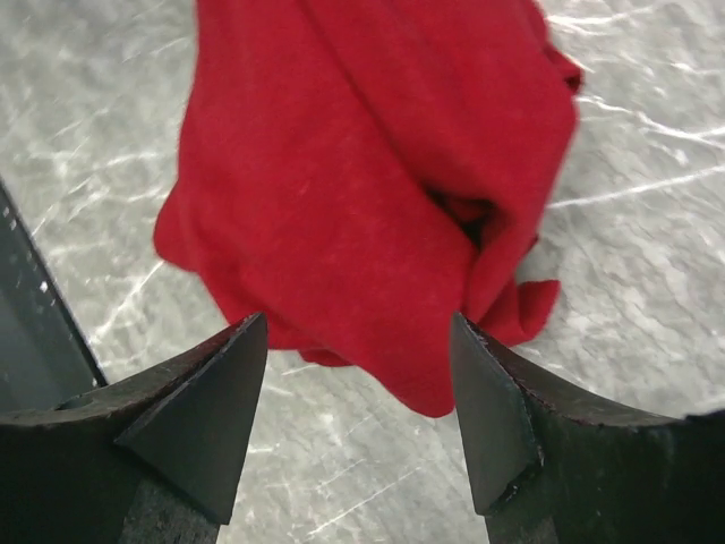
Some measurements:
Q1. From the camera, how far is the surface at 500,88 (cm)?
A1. 17.9

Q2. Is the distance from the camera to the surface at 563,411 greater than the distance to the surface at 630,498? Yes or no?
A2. yes

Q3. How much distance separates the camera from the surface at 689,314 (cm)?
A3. 24.5

